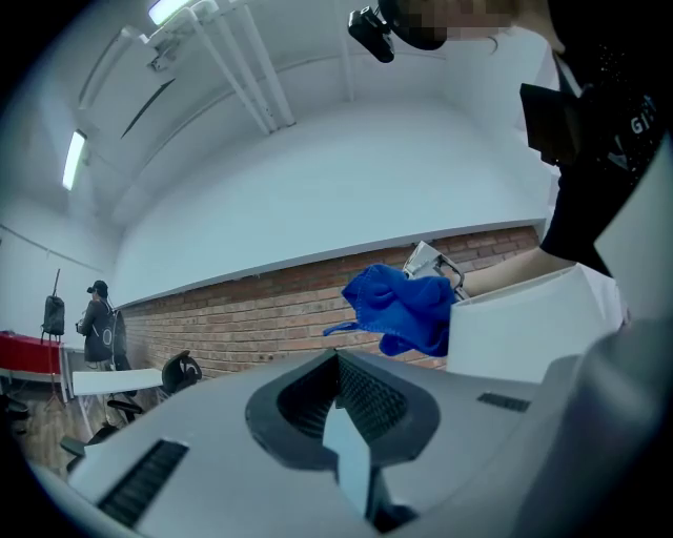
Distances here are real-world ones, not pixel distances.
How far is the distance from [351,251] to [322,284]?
0.229 m

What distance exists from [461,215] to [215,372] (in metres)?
1.701

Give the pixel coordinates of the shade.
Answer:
[525, 314]

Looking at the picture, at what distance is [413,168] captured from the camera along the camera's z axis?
2.552ft

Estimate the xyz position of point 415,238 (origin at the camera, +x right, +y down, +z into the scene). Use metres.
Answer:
(0.383, -0.159, 0.705)

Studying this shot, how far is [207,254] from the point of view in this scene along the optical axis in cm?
86.2

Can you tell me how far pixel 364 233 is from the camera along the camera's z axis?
2.331 feet

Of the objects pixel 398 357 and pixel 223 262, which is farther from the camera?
pixel 223 262

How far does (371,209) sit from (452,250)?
500 millimetres

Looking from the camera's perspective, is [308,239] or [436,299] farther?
[308,239]

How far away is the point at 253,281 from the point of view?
0.897 metres

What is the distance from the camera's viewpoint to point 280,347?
76.3 cm

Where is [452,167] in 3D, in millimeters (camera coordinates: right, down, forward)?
(719, -639, 743)

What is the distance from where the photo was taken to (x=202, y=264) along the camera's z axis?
0.850 metres

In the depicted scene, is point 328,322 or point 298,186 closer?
point 328,322

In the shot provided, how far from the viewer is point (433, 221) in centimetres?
67.1

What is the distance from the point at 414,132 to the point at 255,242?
4.400 ft

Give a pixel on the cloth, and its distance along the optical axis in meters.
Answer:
(398,306), 0.151 meters

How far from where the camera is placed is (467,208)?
0.658m
